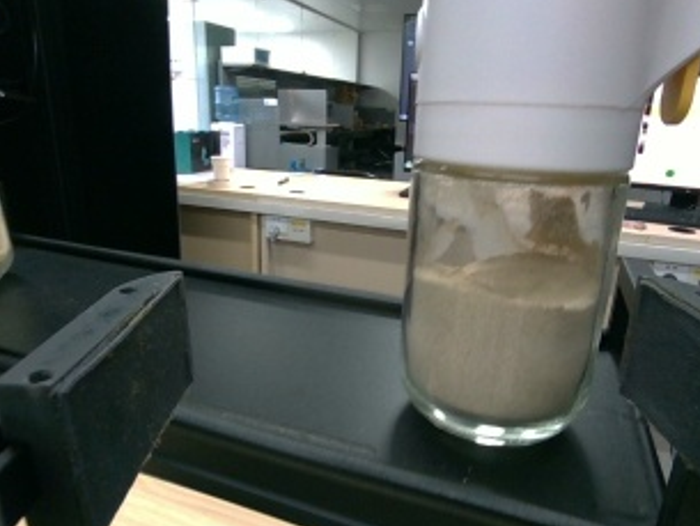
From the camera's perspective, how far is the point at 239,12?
15.422ft

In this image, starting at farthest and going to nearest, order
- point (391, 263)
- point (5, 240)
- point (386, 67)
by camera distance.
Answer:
point (386, 67)
point (391, 263)
point (5, 240)

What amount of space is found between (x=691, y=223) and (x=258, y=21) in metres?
4.549

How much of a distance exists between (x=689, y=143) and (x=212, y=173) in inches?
64.01

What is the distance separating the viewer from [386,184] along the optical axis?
1.936 meters

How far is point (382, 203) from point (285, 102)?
371.9 centimetres

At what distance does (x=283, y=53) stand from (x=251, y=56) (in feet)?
1.145

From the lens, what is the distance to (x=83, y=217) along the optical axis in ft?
4.116

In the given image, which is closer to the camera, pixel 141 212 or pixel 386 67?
pixel 141 212

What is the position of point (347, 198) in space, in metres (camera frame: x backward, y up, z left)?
(-1.563, 0.201, 0.006)

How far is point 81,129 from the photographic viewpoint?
3.934 feet

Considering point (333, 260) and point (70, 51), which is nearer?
point (70, 51)

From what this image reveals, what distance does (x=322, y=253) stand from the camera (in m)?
1.512

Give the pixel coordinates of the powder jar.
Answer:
(515,295)

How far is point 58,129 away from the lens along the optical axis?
1.166m

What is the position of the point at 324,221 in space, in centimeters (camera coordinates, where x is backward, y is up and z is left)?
(-148.1, 12.3, 7.4)

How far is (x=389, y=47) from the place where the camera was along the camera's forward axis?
529.6cm

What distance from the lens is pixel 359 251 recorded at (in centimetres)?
146.0
